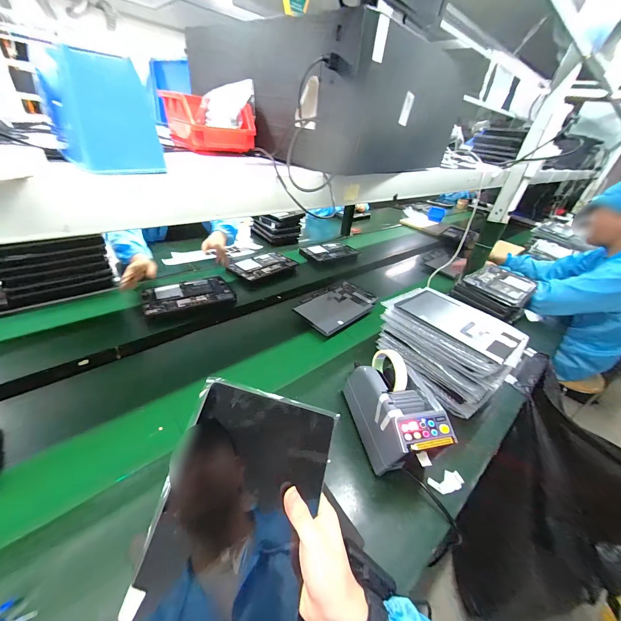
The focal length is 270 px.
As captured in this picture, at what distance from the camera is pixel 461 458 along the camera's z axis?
560 mm

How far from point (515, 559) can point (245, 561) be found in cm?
99.4

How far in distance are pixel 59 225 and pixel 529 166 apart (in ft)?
4.06

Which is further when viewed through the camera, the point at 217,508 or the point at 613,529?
the point at 613,529

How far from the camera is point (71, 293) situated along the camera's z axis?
34.04 inches

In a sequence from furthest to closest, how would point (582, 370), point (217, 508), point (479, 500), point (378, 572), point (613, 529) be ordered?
point (582, 370)
point (479, 500)
point (613, 529)
point (217, 508)
point (378, 572)

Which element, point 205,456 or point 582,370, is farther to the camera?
point 582,370

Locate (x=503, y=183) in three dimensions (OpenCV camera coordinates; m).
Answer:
(0.709, -0.467, 1.007)

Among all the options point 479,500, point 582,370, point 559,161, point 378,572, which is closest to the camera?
point 378,572

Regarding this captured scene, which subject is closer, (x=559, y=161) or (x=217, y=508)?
(x=217, y=508)

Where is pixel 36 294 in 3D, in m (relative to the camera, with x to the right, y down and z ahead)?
(-0.816, -0.047, 0.817)

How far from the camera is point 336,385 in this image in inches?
25.62

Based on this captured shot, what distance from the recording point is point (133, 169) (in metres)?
0.27

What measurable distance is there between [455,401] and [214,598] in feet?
1.88

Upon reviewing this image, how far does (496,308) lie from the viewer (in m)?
0.86

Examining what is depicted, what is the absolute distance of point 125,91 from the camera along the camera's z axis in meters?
0.24

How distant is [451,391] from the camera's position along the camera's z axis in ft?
2.08

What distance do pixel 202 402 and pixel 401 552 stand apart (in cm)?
40.8

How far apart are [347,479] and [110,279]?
3.030ft

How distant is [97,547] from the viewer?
1.260ft

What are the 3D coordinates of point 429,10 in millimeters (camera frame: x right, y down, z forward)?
(245, -618, 564)

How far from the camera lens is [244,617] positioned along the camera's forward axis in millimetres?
383

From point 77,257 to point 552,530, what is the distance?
1611mm
